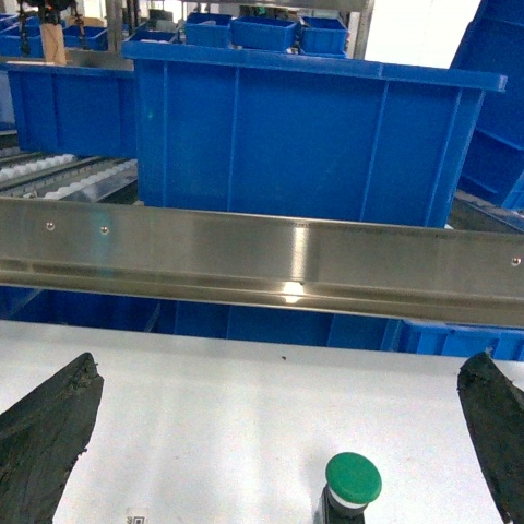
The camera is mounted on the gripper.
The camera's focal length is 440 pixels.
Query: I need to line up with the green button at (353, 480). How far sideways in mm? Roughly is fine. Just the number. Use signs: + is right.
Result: 63
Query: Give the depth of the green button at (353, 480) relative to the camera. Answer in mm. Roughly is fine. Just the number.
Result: 292
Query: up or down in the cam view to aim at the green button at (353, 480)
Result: down
